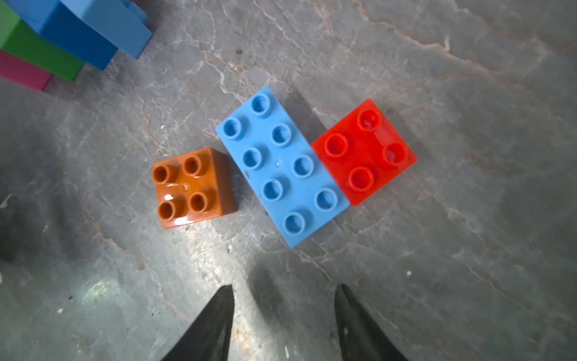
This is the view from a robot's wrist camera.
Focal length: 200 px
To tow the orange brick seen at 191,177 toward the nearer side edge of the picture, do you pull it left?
yes

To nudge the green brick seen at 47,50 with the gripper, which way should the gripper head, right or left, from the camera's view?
left

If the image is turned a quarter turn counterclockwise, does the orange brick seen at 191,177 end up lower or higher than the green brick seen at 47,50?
higher

